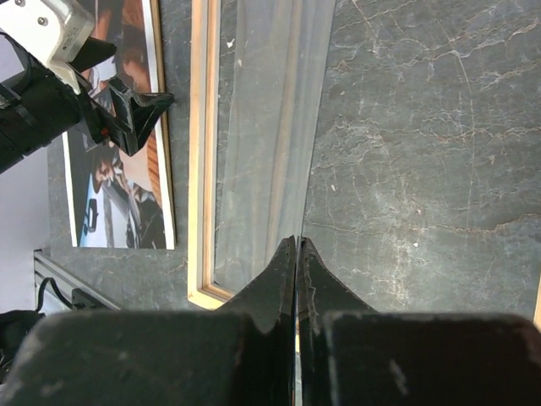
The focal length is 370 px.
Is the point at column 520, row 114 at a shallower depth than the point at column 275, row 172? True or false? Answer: true
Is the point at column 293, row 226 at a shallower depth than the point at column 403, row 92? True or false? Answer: false
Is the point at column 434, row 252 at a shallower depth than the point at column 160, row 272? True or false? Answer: true
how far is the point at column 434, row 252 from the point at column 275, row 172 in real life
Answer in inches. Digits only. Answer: 6.2
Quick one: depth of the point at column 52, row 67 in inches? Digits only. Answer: 11.1
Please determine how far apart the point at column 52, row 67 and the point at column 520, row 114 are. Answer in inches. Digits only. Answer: 12.7
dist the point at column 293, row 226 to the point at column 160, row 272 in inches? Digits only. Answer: 9.1
